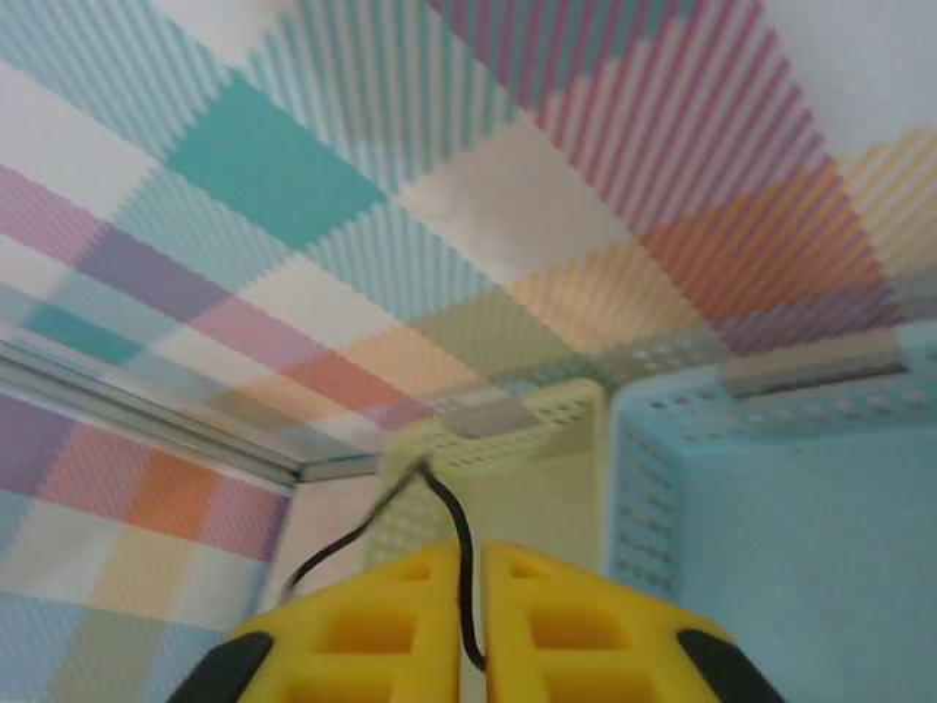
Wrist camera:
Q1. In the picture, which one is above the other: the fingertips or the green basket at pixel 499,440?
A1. In the picture, the green basket at pixel 499,440 is above the fingertips.

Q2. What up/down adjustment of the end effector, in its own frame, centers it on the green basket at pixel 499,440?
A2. For the arm to point straight at the green basket at pixel 499,440, its up/down shift in the end effector's frame is 18.7 centimeters down.

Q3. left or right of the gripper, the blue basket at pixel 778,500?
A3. right

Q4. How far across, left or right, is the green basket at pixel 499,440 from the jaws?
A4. For the green basket at pixel 499,440: 2.7 centimeters right.

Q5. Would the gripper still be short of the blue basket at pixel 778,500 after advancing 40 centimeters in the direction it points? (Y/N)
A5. N.

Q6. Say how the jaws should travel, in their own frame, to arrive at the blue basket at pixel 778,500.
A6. In the end effector's own frame, reaching the blue basket at pixel 778,500 takes a move of 18.1 centimeters right, 15.0 centimeters down and 19.2 centimeters forward.

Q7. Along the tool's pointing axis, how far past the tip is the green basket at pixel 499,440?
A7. Looks like 30.7 centimeters.

